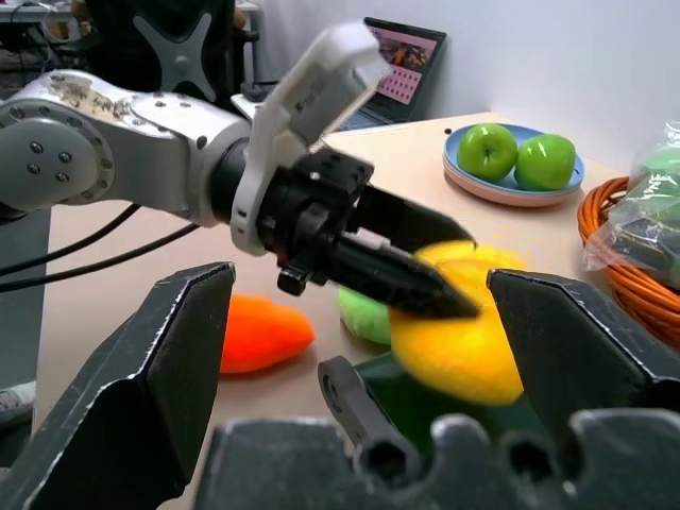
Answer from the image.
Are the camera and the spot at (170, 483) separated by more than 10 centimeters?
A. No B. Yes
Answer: A
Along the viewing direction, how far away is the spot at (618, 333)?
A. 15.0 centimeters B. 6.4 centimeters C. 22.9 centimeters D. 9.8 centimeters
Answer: B
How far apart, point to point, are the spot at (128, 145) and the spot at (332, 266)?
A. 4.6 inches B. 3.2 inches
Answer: A
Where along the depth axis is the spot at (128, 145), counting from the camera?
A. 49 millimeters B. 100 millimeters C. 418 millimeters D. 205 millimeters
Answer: D
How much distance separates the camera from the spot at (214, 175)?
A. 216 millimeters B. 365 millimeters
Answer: A
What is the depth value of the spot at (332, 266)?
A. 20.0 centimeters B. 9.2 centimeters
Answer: A
